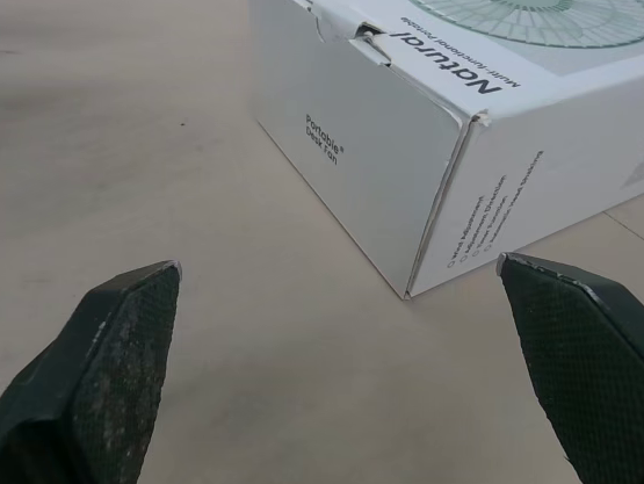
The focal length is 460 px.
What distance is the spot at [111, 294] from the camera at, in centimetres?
7.0

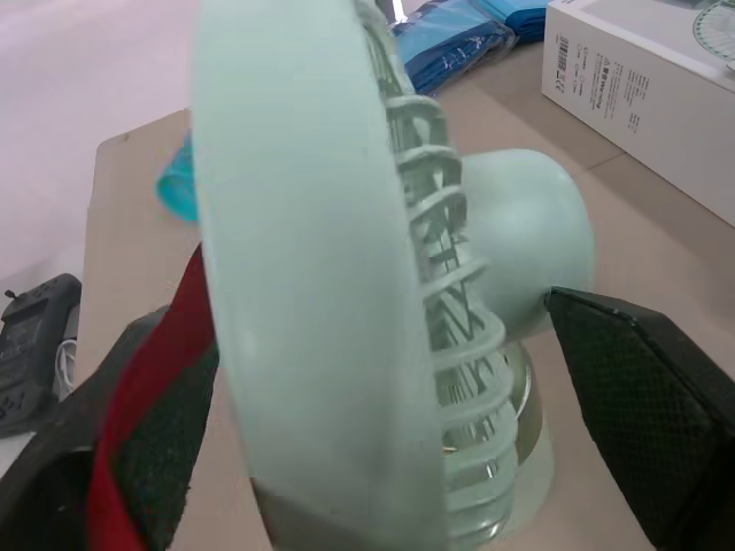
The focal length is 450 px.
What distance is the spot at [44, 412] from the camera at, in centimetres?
45.0

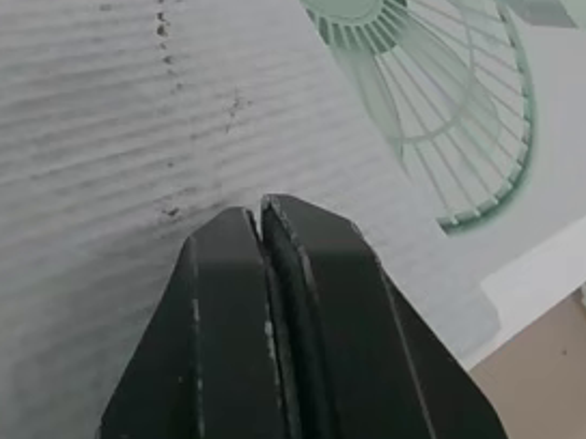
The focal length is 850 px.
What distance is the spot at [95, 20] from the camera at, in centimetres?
10.7

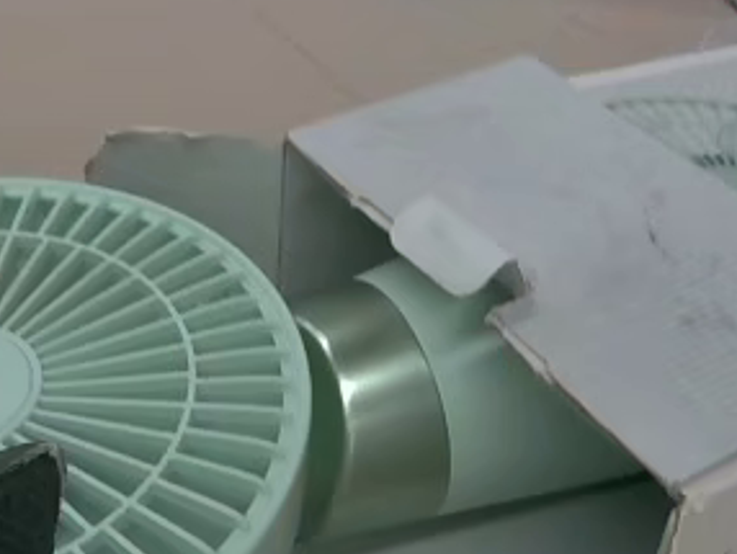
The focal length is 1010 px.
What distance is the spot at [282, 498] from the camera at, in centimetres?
18.5

